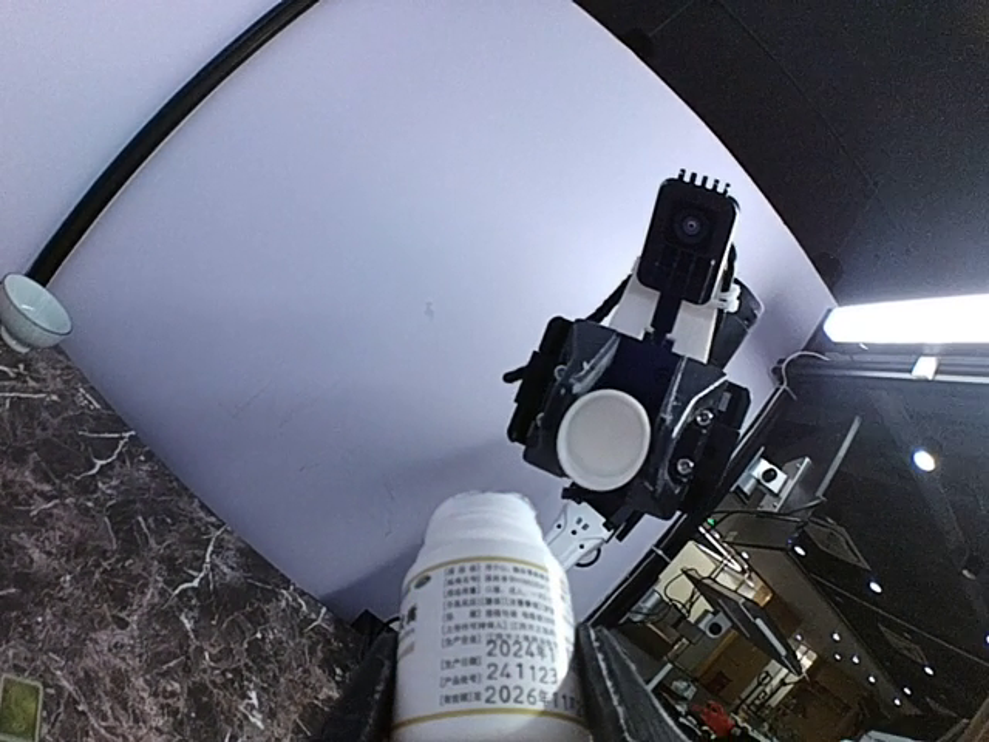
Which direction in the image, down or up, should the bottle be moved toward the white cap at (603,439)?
up
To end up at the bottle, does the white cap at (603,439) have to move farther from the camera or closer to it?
closer
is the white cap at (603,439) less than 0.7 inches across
no
